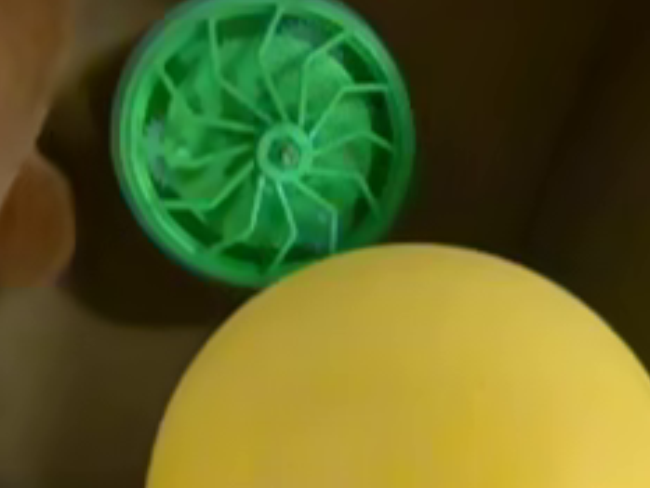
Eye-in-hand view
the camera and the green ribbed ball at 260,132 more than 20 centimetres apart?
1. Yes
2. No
2.
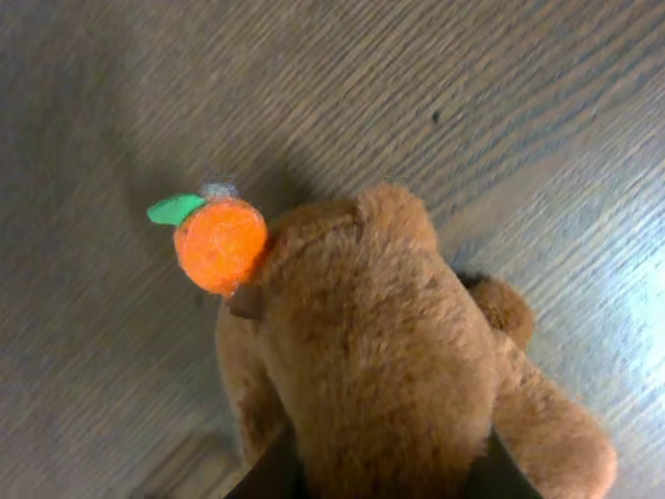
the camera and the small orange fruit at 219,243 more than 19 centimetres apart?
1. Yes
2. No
2.
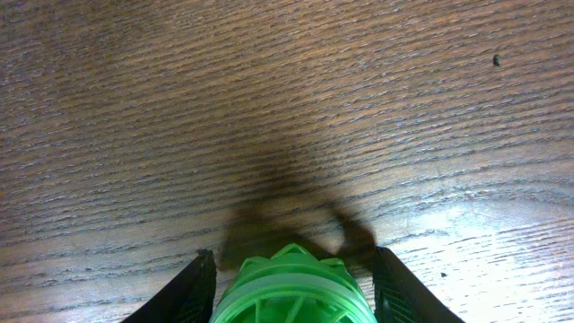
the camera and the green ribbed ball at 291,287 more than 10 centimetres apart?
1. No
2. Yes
1.
